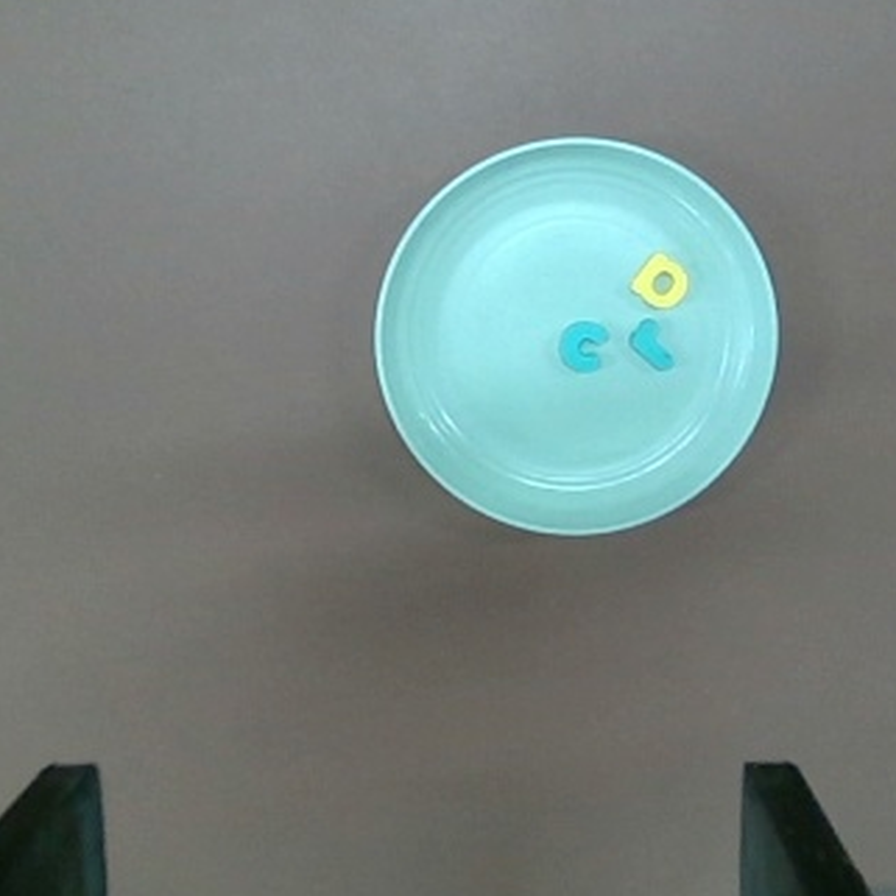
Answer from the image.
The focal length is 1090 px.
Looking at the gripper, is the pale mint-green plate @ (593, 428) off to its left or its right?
right
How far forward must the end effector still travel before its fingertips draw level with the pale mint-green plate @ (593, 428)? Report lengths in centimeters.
39.5 cm
